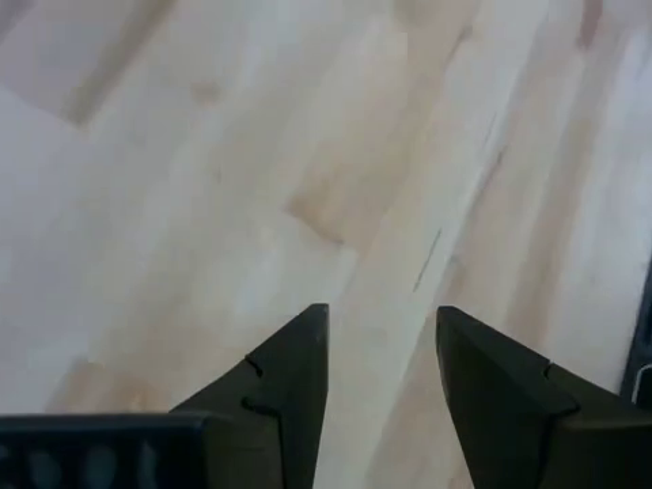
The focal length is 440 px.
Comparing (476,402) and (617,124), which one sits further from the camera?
(617,124)

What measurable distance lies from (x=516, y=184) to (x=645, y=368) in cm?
13.2

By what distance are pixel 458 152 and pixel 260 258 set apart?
0.414 feet

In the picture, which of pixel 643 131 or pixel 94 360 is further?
pixel 643 131

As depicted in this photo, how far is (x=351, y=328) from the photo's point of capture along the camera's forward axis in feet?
0.686

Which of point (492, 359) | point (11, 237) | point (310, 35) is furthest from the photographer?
point (310, 35)

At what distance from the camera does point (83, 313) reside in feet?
0.575

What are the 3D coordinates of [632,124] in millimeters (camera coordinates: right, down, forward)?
(212, -83, 293)

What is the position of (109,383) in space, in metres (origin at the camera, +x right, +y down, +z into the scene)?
(-0.084, 0.054, 0.174)

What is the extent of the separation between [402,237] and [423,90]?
84 millimetres

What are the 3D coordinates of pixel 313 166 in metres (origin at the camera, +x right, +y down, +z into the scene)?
(-0.006, -0.038, 0.215)

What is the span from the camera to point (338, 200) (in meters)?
0.216

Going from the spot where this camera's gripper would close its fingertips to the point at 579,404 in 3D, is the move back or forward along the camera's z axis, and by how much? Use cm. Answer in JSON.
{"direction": "back", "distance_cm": 5.0}

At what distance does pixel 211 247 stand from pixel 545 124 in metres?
0.214

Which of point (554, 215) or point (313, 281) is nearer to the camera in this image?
point (313, 281)

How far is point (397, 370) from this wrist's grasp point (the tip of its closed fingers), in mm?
114

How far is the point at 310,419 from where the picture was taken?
80 millimetres

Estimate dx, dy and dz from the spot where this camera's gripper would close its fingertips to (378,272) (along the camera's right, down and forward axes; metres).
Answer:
(0.011, -0.006, 0.109)

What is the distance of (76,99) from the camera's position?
185 millimetres

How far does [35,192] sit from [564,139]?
28.4 centimetres

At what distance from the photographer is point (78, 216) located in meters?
0.180

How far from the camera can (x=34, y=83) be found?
18.1 cm

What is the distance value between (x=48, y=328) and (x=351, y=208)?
0.448 feet

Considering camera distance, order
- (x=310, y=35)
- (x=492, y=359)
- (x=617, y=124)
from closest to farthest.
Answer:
(x=492, y=359) < (x=310, y=35) < (x=617, y=124)

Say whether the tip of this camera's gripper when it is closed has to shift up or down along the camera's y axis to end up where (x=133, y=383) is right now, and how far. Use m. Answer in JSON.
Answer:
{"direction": "down", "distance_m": 0.035}

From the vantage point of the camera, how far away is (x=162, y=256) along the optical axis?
0.187 metres

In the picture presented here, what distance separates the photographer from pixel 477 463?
81 millimetres
